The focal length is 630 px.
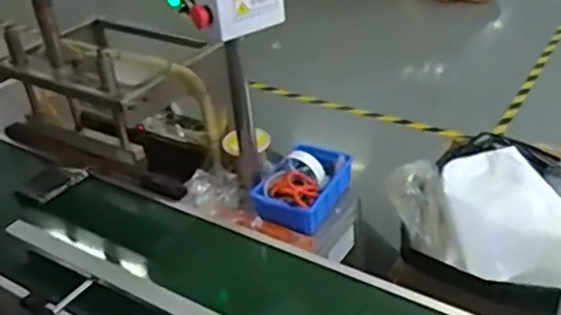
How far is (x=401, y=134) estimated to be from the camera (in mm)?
2595

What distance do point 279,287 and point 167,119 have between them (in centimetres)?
42.4

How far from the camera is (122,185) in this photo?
46.62 inches

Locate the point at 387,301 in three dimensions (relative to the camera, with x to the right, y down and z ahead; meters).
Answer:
(0.171, 0.228, 1.005)

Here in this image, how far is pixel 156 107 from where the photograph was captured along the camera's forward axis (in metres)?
1.095

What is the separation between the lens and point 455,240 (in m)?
1.345

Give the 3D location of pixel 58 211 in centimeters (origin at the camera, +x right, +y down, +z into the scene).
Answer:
(-40.7, 9.8, 118.3)

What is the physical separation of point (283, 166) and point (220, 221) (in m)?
0.161

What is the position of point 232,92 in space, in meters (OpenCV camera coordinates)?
(-0.090, -0.124, 1.189)

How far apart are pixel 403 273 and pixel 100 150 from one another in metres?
0.651

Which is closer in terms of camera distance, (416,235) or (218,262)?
(218,262)

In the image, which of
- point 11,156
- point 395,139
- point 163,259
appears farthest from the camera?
point 395,139

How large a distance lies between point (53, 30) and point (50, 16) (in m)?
0.046

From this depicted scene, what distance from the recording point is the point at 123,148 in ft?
3.799

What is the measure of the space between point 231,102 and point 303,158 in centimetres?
17.5

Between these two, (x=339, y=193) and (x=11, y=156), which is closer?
(x=339, y=193)

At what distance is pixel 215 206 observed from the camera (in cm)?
122.5

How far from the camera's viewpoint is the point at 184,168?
52.88 inches

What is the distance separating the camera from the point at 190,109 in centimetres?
163.8

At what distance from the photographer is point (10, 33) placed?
1153mm

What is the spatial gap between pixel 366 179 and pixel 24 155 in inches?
64.04

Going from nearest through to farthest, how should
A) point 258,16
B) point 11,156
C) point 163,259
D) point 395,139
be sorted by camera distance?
point 258,16 → point 163,259 → point 11,156 → point 395,139

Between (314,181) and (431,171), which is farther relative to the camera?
(431,171)
